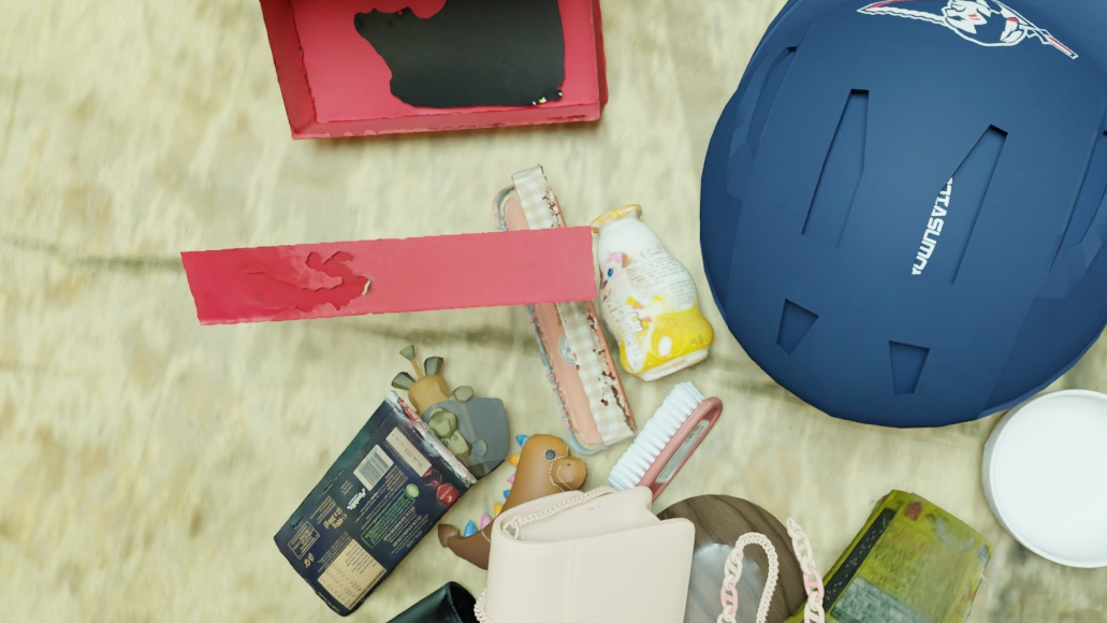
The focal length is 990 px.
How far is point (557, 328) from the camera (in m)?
0.600
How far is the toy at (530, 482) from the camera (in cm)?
63.3
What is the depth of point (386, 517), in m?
0.608
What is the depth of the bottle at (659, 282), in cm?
62.3
